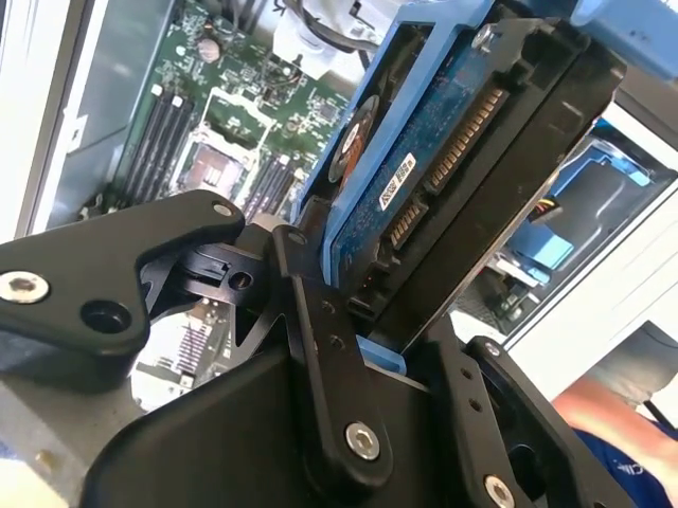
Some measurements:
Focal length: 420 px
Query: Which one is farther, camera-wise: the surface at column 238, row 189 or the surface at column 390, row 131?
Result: The surface at column 238, row 189.
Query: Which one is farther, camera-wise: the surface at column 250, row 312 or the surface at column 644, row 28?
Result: The surface at column 250, row 312.
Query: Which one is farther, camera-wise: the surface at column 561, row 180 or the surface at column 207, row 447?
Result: The surface at column 561, row 180.
